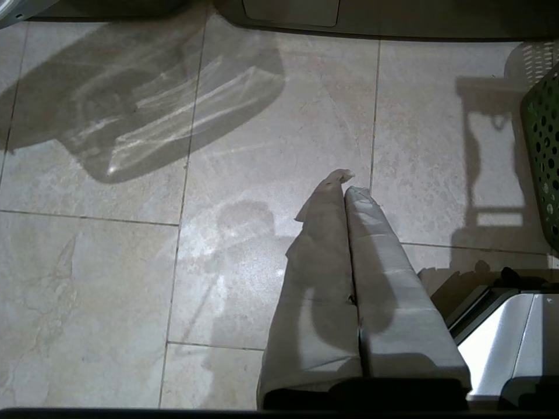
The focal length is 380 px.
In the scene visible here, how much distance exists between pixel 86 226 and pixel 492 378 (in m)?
0.673

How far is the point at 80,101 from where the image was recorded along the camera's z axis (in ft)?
2.401

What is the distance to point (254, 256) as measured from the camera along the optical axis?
679mm

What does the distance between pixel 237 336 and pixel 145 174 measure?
33.4 centimetres

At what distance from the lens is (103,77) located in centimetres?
73.5

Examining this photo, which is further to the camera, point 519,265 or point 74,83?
point 74,83

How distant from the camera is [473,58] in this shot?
27.24 inches

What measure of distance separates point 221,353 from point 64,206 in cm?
38.5

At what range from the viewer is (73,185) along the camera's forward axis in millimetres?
715

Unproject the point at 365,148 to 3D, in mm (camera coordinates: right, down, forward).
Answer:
(160, -113, 687)

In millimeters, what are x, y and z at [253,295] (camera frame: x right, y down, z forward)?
(-45, 150, 671)

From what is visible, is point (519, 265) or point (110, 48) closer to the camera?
point (519, 265)

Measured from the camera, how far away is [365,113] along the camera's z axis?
0.695 meters

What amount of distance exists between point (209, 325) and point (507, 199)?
1.893ft

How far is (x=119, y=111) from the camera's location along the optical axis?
72.5 centimetres

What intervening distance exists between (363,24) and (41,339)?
78.9cm

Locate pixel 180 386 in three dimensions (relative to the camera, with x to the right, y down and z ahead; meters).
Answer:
(-0.168, 0.304, 0.659)

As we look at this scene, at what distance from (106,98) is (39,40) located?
175mm

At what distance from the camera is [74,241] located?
2.309ft

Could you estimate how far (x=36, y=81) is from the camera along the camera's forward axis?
74.2 cm
